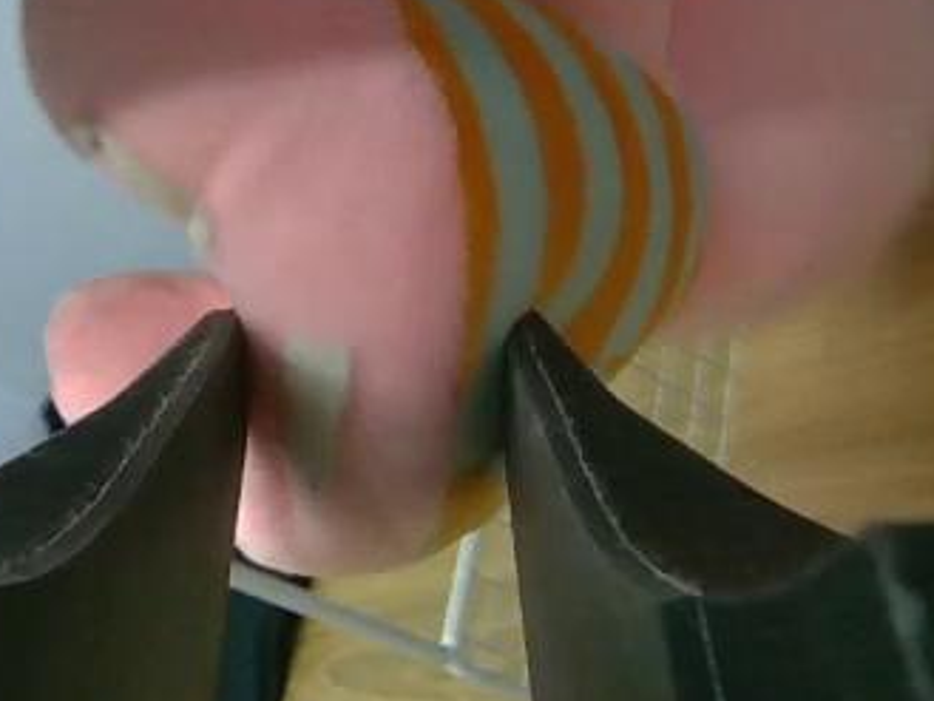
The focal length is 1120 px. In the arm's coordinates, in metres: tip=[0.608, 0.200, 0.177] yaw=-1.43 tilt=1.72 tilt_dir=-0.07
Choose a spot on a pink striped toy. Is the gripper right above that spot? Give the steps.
Pink striped toy: pixel (441, 188)
Spot straight below the gripper: (373, 340)
Error right in the image ~ 0.030 m
Error up in the image ~ -0.008 m (measured in the arm's xy plane; from this camera angle, the point appears above the landing spot)
Image right, in the arm's axes = (cos(yaw), sin(yaw)) = (cos(-1.43), sin(-1.43)) = (0.140, -0.990)
Image up, in the arm's axes = (-sin(yaw), cos(yaw)) = (0.990, 0.140)
Move = error right * image right + error up * image up = 0.030 * (0.140, -0.990) + (-0.008) * (0.990, 0.140) = (-0.004, -0.031) m
Target = tip + move = (0.608, 0.200) + (-0.004, -0.031) = (0.604, 0.169) m
Distance to move = sqrt((-0.004)**2 + (-0.031)**2) = 0.031 m
Lined up (within 0.02 m)? 0.031 >= 0.02, so no
